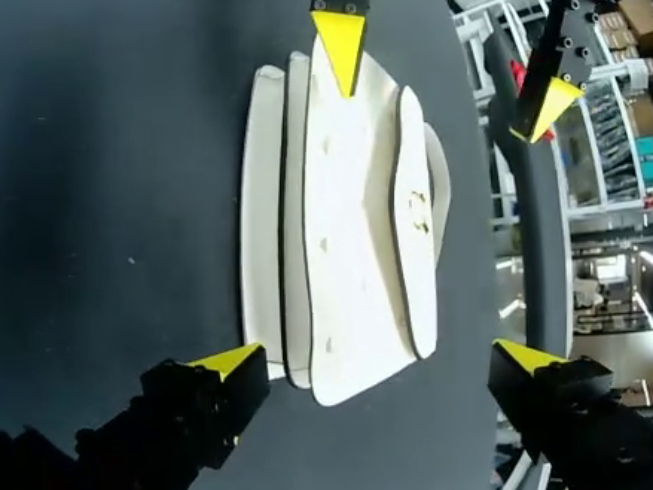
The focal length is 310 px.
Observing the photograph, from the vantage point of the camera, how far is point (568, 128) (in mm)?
2381

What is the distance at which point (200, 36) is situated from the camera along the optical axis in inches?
6.23

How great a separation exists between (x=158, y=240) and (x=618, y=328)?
5115mm

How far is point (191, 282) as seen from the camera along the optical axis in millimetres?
156

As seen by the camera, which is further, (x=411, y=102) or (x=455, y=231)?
(x=455, y=231)

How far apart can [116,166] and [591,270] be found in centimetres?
518.4

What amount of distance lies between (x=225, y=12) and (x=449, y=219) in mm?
320

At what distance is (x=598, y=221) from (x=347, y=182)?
3040mm

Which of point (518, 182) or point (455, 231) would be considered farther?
point (518, 182)

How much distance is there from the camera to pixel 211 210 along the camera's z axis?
167 mm

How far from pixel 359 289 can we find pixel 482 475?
0.533 m

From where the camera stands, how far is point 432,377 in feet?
0.988

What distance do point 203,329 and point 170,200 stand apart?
0.070 metres

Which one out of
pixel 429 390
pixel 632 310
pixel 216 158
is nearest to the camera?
pixel 216 158

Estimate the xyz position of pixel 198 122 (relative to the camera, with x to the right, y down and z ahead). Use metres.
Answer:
(-0.076, -0.068, 0.162)

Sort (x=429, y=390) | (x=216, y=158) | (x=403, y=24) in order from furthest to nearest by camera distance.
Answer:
(x=403, y=24), (x=429, y=390), (x=216, y=158)

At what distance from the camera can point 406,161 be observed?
192 millimetres

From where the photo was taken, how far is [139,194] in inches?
5.47

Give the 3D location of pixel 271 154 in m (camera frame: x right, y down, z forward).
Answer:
(-0.036, -0.056, 0.192)

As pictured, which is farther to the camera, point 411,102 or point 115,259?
point 411,102

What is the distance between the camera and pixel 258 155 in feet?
0.607

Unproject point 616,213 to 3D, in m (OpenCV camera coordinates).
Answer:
(2.303, -0.226, 1.723)

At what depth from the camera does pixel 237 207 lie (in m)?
0.178
